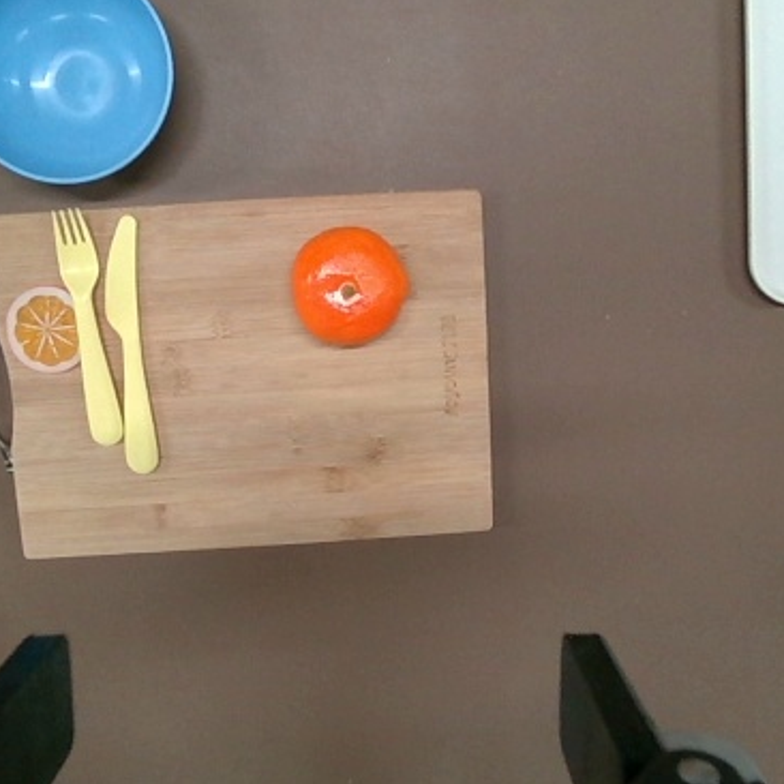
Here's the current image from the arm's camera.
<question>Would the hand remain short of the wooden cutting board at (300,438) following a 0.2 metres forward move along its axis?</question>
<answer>Yes.</answer>
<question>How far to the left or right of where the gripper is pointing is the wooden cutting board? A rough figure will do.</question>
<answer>0.04 metres to the left.</answer>
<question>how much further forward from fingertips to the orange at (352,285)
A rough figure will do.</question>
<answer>0.34 metres.</answer>
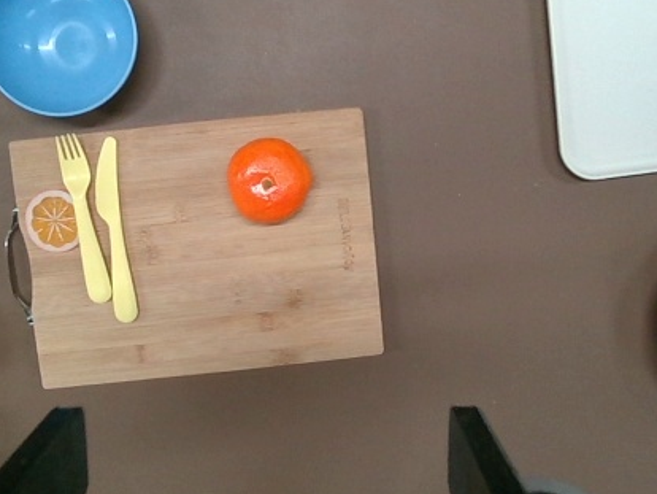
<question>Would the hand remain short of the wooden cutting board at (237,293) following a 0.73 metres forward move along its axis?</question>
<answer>No.</answer>
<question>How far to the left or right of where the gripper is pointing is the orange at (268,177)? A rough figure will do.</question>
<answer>0.02 metres to the left.</answer>
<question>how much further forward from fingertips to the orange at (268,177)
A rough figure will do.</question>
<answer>0.36 metres.</answer>
